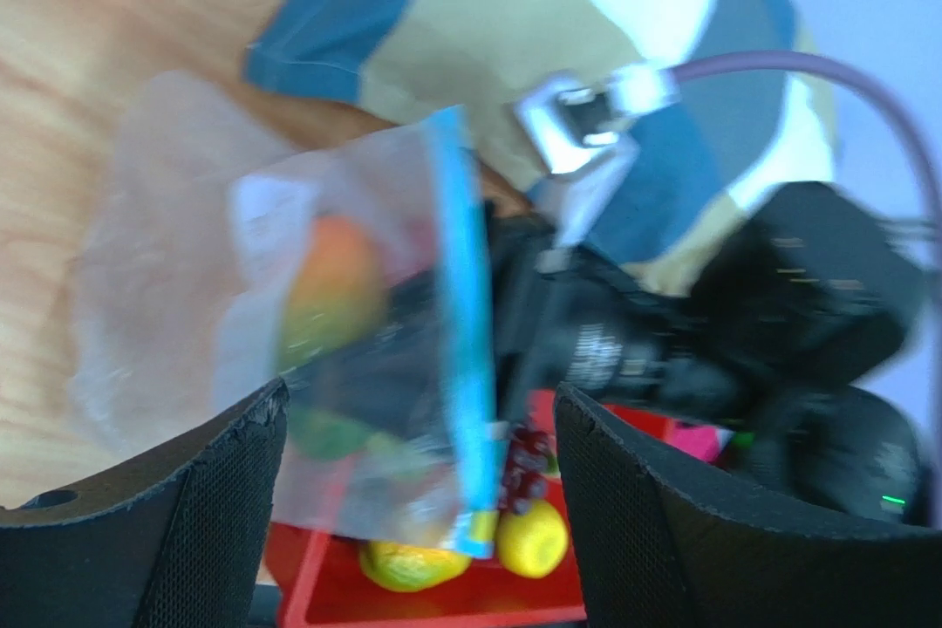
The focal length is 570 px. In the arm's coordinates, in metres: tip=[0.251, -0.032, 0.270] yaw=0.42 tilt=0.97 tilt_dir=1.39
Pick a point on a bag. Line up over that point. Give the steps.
Bag: at (185, 301)
Going straight down, the gripper lands at: (154, 306)
Offset right in the image ≈ 0.019 m
Offset up in the image ≈ 0.003 m
Image right, in the arm's axes = (cos(yaw), sin(yaw)) = (cos(0.42), sin(0.42)) = (0.913, 0.408)
Image up, in the arm's axes = (-sin(yaw), cos(yaw)) = (-0.408, 0.913)
Move = offset right · image right + offset up · image up = 0.019 · (0.913, 0.408) + 0.003 · (-0.408, 0.913) = (0.016, 0.010) m
Target = tip + move = (0.251, -0.032) + (0.016, 0.010) = (0.267, -0.022) m
Length of the move = √(0.016² + 0.010²) = 0.019 m
Lined up to begin with (within 0.02 m)? 0.019 < 0.02, so yes
